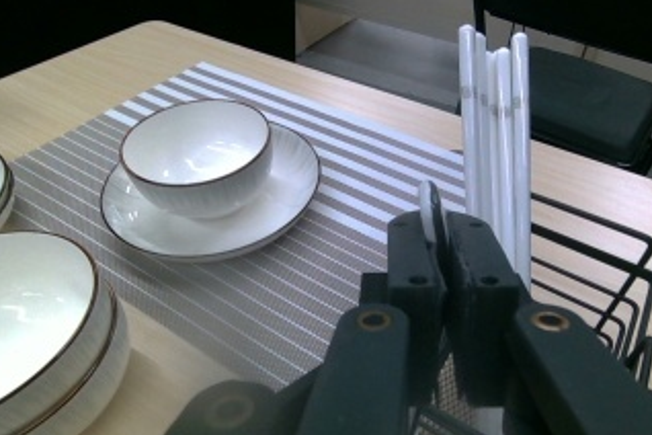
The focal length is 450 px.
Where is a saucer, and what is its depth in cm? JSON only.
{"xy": [173, 236], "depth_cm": 37.1}
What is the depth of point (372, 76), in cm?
189.8
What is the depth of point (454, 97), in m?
1.805
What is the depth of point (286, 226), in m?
0.356
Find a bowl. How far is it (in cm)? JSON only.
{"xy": [197, 146], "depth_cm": 38.9}
